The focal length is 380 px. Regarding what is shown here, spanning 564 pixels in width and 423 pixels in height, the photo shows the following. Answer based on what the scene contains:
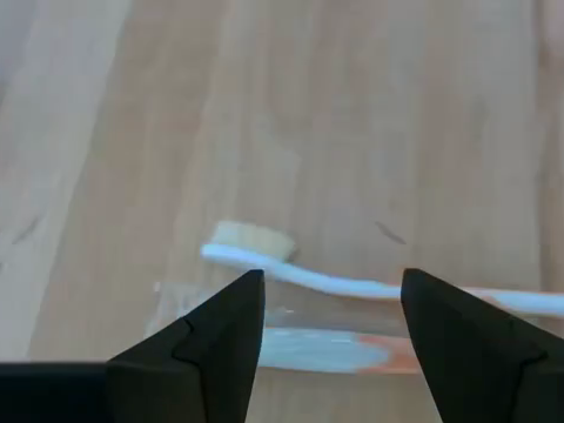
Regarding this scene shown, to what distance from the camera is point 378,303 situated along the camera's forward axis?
0.455 ft

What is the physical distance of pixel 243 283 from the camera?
0.094 meters

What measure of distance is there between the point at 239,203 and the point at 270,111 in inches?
1.70

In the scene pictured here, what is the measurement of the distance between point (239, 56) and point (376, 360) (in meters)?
0.140

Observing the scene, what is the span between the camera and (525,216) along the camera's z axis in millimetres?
141

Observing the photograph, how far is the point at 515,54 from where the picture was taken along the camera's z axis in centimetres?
16.0

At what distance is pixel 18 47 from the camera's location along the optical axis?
0.617 feet

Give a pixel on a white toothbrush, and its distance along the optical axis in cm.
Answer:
(342, 282), 14.2 cm

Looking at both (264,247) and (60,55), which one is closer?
(264,247)

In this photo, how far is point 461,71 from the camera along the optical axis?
0.528ft

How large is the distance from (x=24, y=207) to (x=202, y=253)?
81mm

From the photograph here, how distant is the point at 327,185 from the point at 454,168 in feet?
0.168

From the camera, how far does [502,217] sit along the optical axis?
0.142 metres

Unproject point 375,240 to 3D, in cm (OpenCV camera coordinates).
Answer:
(3.6, 1.1, 14.5)

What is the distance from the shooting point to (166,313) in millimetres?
146

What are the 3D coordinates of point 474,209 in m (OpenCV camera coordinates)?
(0.075, -0.001, 0.144)

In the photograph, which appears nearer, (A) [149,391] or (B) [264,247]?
(A) [149,391]

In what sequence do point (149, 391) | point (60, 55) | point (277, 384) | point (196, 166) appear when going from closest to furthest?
1. point (149, 391)
2. point (277, 384)
3. point (196, 166)
4. point (60, 55)
